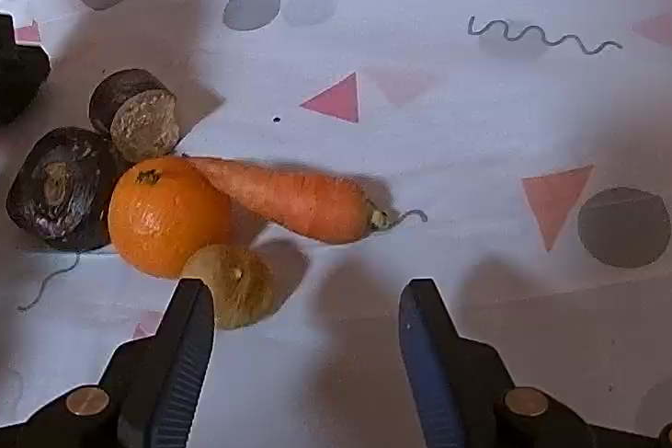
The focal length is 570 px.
If the picture were mirrored horizontally, on which side of the cut beet at pixel column 136, row 103 would the carrot show up, right or left?
left
Listing the whole beet at pixel column 62, row 188 and the carrot by position from left to right, someone accidentally reversed the order. Which ended up first, the whole beet at pixel column 62, row 188 or the carrot?
the carrot
Rotating the picture 90 degrees counterclockwise, which would sit farther left, the carrot or the cut beet at pixel column 136, row 103?
the cut beet
If the photo were flipped upside down, which of the cut beet at pixel column 136, row 103 or the carrot would end up nearer the bottom edge?
the cut beet
